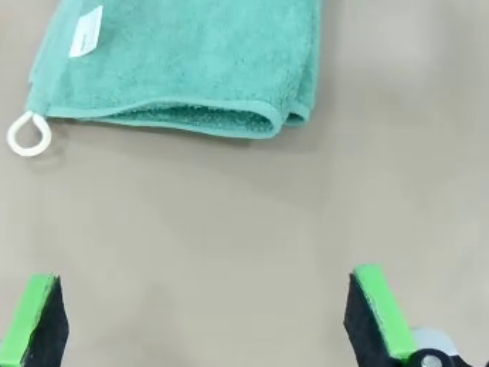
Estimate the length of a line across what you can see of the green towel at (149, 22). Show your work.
Real span ≈ 20.0 cm
Opposite edges: (55, 12), (318, 41)
Span in the image = √((318 - 55)² + (41 - 12)²) = 265 px
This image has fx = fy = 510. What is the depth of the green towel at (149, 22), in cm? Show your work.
Depth = focal length × real span / span in the image = 510 × 20.0 / 265 = 38.5 cm
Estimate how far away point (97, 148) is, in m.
0.34
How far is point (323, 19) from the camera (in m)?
0.37
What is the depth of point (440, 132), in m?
0.33
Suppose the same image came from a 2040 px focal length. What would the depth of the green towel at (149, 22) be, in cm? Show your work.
Depth = focal length × real span / span in the image = 2040 × 20.0 / 265 = 154.0 cm
